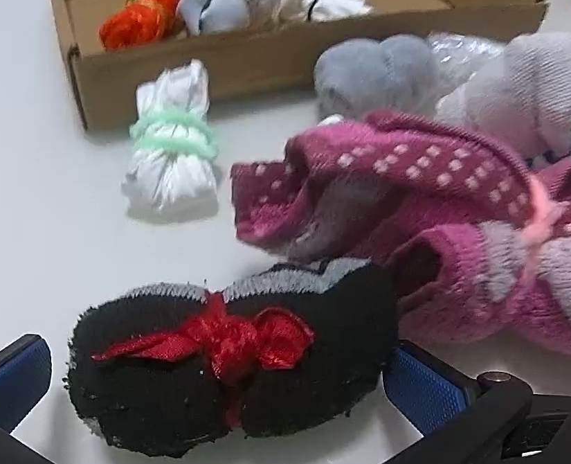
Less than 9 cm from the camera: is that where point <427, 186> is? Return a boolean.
False

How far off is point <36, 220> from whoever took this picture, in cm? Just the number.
21.1

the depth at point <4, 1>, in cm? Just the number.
39.2

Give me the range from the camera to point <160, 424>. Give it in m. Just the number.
0.115

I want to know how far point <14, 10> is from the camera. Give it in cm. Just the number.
37.6

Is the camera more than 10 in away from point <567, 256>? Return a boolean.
False

